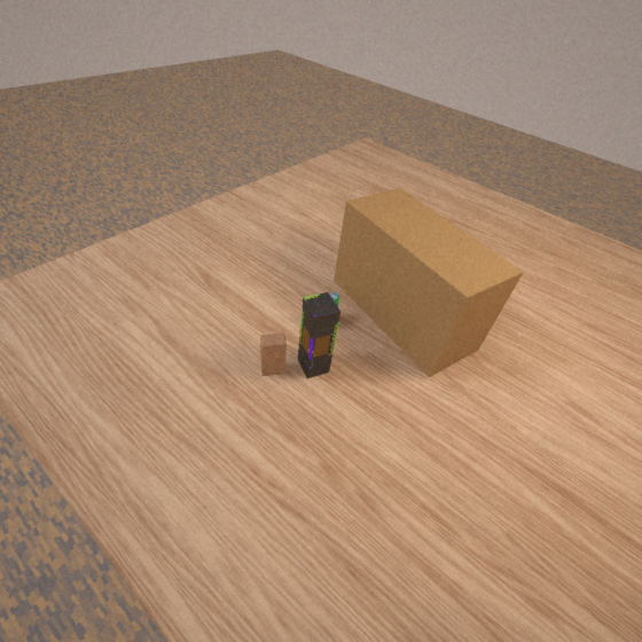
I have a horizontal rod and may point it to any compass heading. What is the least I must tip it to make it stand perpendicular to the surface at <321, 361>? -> 0°.
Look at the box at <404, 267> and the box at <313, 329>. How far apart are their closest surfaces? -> 123 mm.
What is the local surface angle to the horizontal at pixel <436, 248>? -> 0°.
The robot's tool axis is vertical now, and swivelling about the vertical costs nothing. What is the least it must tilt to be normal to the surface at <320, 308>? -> 1°.
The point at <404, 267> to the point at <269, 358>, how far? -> 232 mm.
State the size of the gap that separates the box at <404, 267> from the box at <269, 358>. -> 181 mm.
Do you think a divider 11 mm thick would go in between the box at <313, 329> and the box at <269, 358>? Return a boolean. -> True
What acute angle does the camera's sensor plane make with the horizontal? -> 45°.
